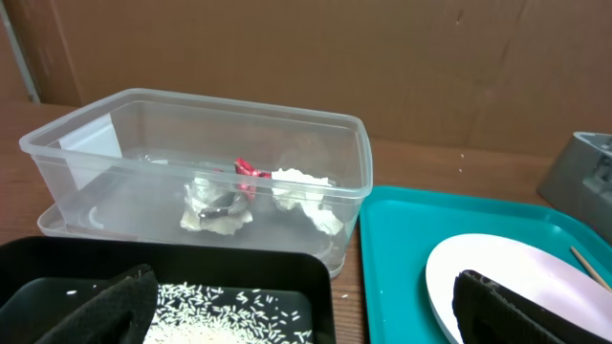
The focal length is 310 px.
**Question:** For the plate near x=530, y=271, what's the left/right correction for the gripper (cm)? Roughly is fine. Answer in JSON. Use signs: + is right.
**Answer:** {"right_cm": 24}

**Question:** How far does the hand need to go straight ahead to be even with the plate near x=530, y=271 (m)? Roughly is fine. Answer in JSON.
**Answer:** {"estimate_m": 0.17}

